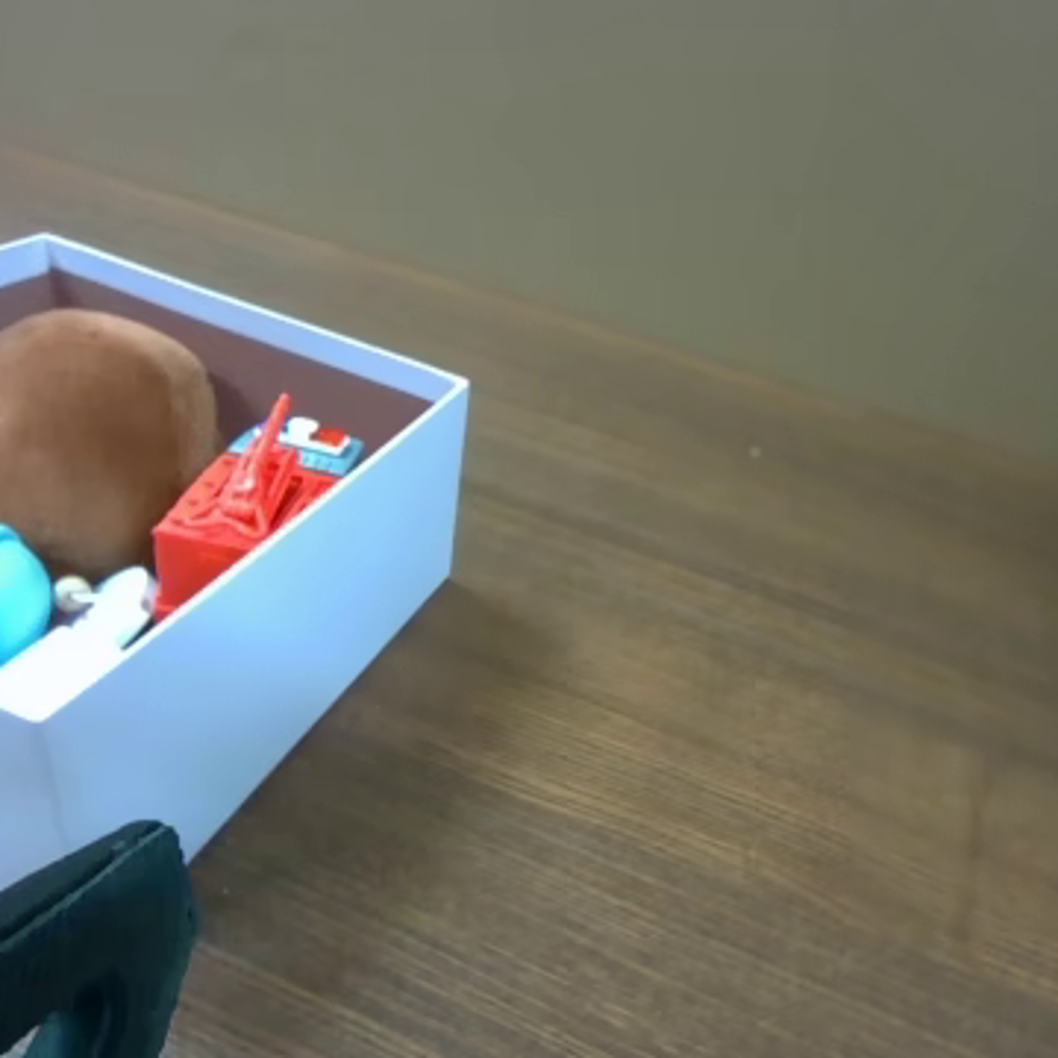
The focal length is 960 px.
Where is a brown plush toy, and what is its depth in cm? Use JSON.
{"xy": [63, 451], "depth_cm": 30.5}
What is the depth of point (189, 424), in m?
0.33
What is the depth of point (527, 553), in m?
0.42
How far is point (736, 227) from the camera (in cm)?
59.1
